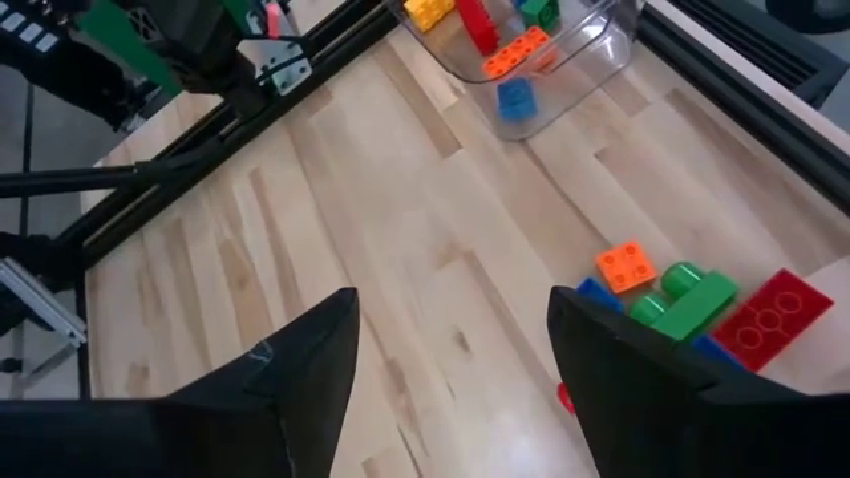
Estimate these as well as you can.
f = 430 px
In the camera view, is neither 'the gripper is right of the green block at (700, 304)' nor 'the green block at (700, 304) is left of the gripper' false? -> No
Would pulling the green block at (700, 304) to the left bring it closer to the centre of the photo? -> Yes
